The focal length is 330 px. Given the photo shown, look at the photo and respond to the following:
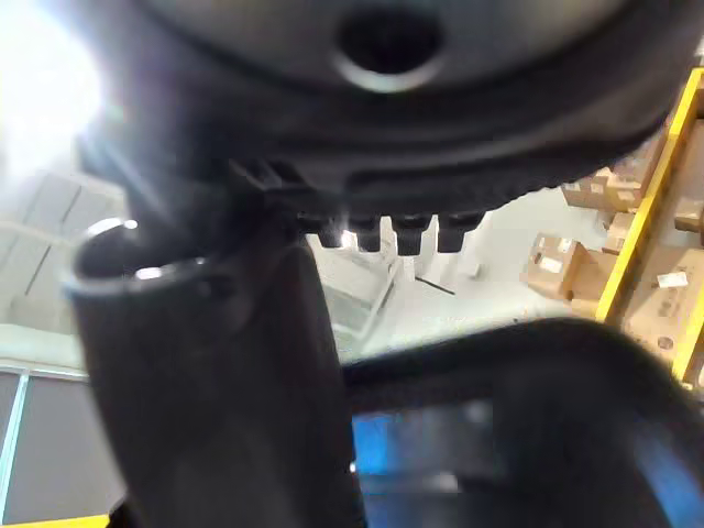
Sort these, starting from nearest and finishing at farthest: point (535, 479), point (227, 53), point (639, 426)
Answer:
point (227, 53)
point (639, 426)
point (535, 479)

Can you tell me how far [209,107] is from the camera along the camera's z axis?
49mm

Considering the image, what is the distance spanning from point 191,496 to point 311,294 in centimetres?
4.5

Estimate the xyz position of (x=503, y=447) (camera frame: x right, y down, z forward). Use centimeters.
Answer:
(5.1, 6.3, 11.8)

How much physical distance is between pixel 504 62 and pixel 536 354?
75 millimetres

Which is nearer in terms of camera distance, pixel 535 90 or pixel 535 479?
pixel 535 90

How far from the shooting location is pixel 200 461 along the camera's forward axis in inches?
2.37

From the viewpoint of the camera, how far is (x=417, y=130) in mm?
53

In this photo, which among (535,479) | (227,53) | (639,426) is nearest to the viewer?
(227,53)

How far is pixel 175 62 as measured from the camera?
0.151ft

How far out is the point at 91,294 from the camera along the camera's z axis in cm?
5.0

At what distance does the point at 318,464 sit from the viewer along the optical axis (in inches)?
2.87

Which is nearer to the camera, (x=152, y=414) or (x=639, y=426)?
(x=152, y=414)

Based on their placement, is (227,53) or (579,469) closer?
(227,53)

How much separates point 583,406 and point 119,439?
0.11 metres

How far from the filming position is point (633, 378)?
83 millimetres

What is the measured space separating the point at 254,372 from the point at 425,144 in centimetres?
4.8

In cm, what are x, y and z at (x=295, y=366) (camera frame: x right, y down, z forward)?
(-1.2, 1.9, 6.3)

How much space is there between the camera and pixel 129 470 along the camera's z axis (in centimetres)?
6.1

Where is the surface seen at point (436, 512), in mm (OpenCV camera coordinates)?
(28, 89, 123)

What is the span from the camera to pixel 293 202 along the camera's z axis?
63 mm

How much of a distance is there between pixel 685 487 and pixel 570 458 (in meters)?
0.03
